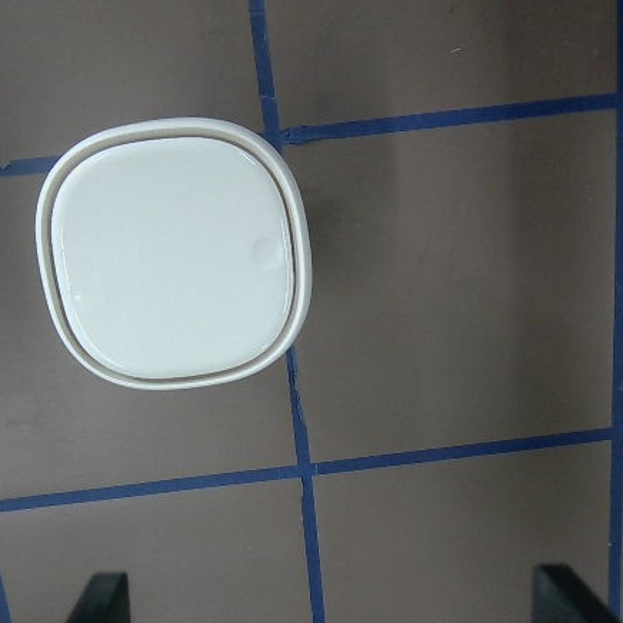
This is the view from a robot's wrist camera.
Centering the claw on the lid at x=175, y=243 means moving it 0.06 m left and 0.09 m up.
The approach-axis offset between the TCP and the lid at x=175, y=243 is 0.17 m.
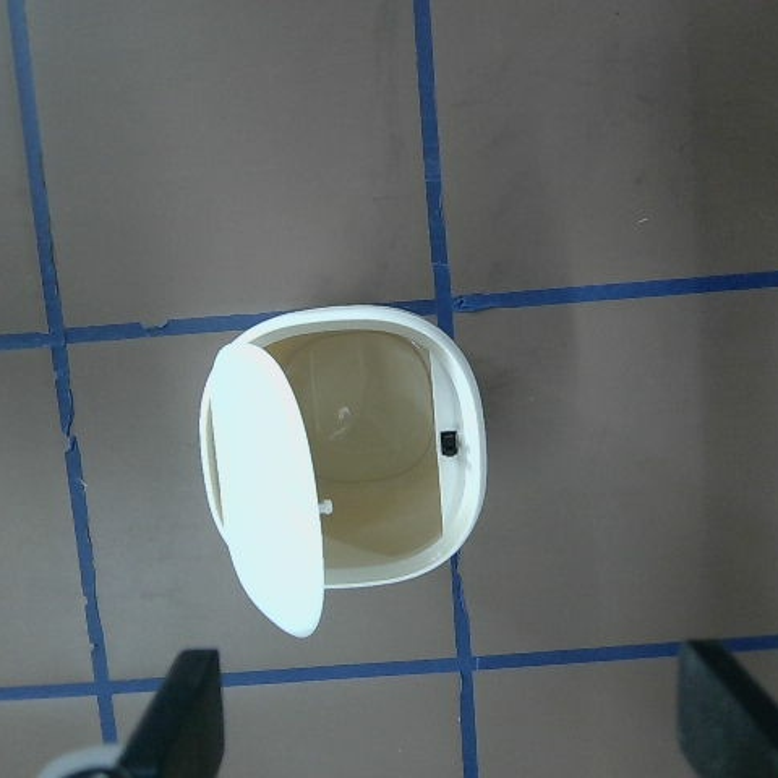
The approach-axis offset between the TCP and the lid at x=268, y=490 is 0.17 m.
